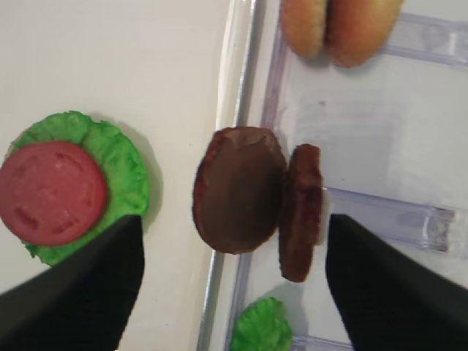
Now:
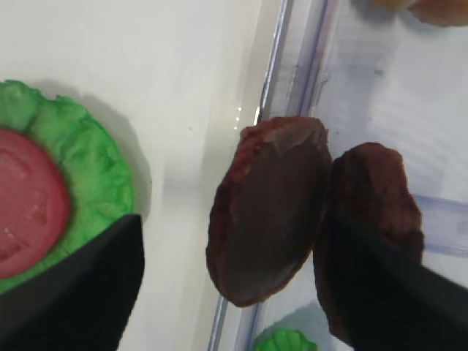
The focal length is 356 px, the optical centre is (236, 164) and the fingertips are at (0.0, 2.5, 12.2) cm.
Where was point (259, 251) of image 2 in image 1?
[228, 213]
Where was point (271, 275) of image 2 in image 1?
[241, 236]
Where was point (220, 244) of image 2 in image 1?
[198, 198]
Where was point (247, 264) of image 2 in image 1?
[220, 219]
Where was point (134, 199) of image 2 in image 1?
[150, 190]
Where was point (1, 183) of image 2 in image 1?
[62, 178]
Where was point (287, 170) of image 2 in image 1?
[244, 159]
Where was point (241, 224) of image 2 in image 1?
[212, 187]
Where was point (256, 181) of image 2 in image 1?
[221, 162]
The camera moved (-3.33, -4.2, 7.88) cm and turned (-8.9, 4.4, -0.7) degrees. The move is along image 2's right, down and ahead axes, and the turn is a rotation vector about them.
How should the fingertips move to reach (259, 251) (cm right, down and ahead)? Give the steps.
Match in image 1: (228, 213)
Lens distortion: small
Corrected for the turn = (228, 213) rotated by (8.9, -4.4, 0.7) degrees = (200, 157)
Shift in y = 157 - 251 = -94 px
Pixels from centre = 157 - 164 = -7 px
Depth = (focal length * move down - pixels from centre * move ahead) / shift = (356 * (-4.2) - (-7) * 7.88) / (-94) = (-1495.2 - (-55.16)) / (-94) = -1440.04 / (-94) = 15.3 cm
Right of the camera = (x - centre x) * depth / focal length = (259 - 236) * 15.3 / 356 = 1.0 cm
Down from the camera = (y - centre y) * depth / focal length = (251 - 164) * 15.3 / 356 = 3.7 cm
Offset = (right, down, depth) - fingertips = (1.0, 3.7, 15.3) - (0.0, 2.5, 12.2) = (1.0, 1.2, 3.1) cm
Between the fingers? no
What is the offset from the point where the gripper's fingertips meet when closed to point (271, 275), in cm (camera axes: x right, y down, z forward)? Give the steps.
Match in image 1: (241, 236)
Lens distortion: small
Corrected for the turn = (241, 236) rotated by (8.9, -4.4, 0.7) degrees = (213, 180)
Shift in y = 180 - 275 = -95 px
Pixels from centre = 180 - 164 = 16 px
Depth = (focal length * move down - pixels from centre * move ahead) / shift = (356 * (-4.2) - 16 * 7.88) / (-95) = (-1495.2 - 126.08) / (-95) = -1621.28 / (-95) = 17.1 cm
Right of the camera = (x - centre x) * depth / focal length = (271 - 236) * 17.1 / 356 = 1.7 cm
Down from the camera = (y - centre y) * depth / focal length = (275 - 164) * 17.1 / 356 = 5.3 cm
Offset = (right, down, depth) - fingertips = (1.7, 5.3, 17.1) - (0.0, 2.5, 12.2) = (1.7, 2.8, 4.9) cm
Between the fingers? no
